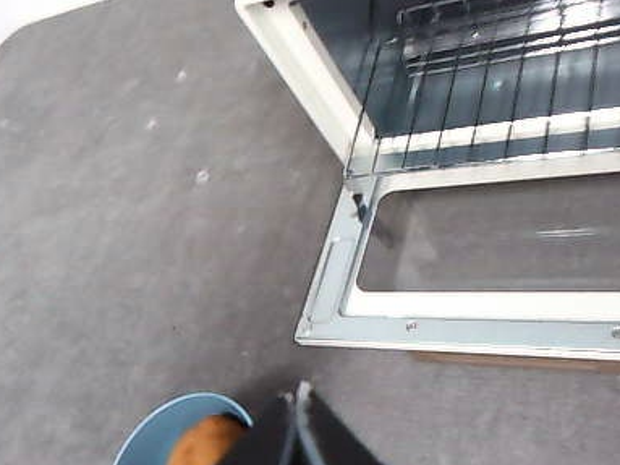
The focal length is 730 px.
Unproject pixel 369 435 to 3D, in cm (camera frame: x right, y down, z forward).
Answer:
(3.9, 13.3, 47.4)

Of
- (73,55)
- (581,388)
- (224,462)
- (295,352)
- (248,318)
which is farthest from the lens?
(73,55)

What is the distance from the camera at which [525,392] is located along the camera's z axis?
440mm

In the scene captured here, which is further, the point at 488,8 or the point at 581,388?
the point at 488,8

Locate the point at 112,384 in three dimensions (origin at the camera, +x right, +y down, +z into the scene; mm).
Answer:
(-166, 128, 606)

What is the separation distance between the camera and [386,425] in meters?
0.472

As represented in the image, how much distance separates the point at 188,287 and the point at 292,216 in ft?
0.359

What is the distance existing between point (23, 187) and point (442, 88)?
1.704 feet

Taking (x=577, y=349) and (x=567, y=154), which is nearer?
(x=577, y=349)

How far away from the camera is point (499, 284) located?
1.611 ft

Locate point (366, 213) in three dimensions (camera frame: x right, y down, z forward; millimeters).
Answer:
(45, -15, 576)

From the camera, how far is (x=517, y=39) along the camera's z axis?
55.0 cm

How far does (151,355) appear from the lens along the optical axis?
60.4 cm

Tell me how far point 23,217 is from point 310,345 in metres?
0.432

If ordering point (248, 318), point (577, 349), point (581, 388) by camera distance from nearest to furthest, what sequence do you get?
point (577, 349)
point (581, 388)
point (248, 318)

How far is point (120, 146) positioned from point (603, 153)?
1.676 ft

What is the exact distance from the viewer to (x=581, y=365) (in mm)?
431

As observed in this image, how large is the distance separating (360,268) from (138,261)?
0.236 meters

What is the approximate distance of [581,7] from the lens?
51.8 cm

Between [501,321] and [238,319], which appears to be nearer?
[501,321]

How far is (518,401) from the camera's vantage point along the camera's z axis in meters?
0.439

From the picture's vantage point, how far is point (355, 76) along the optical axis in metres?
0.509

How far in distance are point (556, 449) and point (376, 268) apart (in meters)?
0.188
